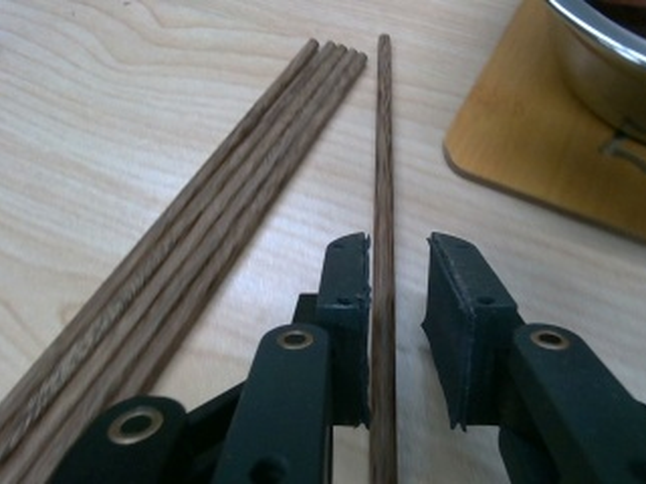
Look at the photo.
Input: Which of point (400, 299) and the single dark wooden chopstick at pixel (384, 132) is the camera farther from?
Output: The more distant is the single dark wooden chopstick at pixel (384, 132).
